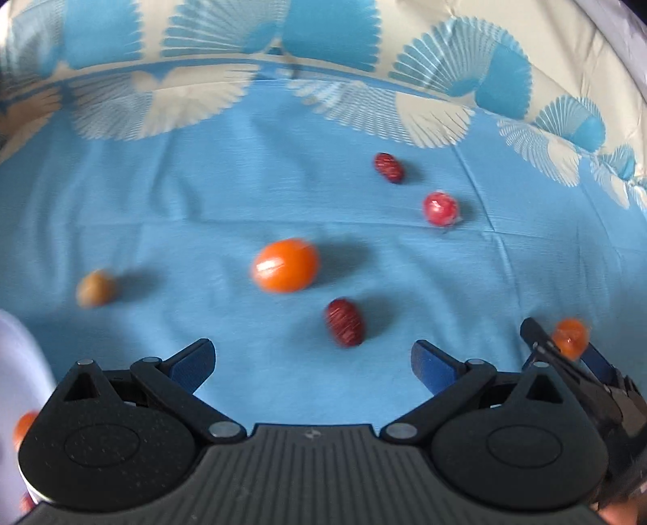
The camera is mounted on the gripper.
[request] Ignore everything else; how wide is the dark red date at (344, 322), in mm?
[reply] approximately 21 millimeters
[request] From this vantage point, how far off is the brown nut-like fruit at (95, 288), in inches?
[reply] approximately 7 inches
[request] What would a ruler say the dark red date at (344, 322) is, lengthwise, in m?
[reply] approximately 0.03 meters
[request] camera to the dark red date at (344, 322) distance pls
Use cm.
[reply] approximately 18 centimeters
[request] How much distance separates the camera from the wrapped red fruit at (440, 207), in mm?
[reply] approximately 227 millimeters
